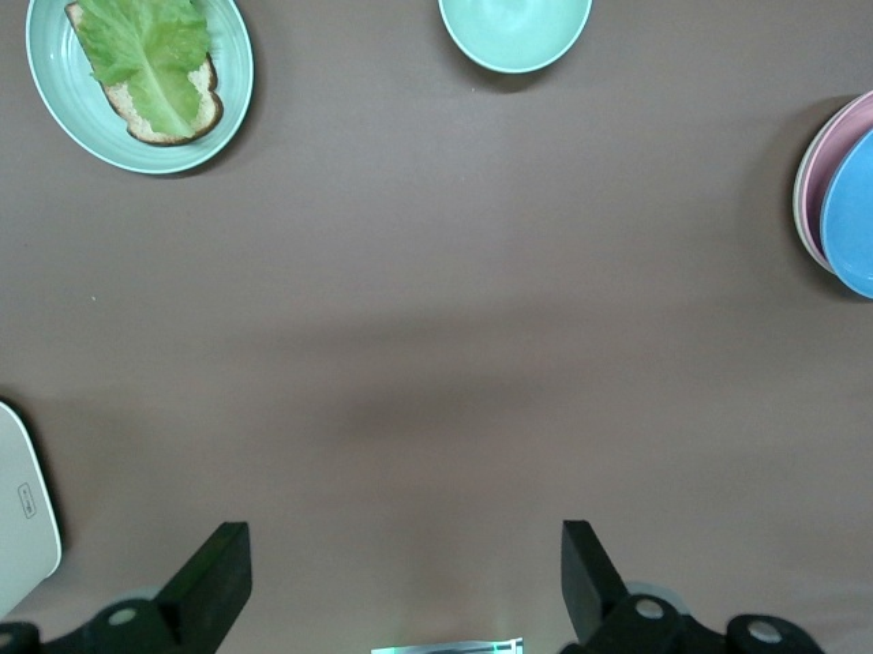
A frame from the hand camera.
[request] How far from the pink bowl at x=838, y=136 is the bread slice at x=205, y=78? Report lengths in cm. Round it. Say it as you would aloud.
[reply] sixty-two centimetres
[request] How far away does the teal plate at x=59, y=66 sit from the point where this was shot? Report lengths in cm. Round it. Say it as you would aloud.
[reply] forty-nine centimetres
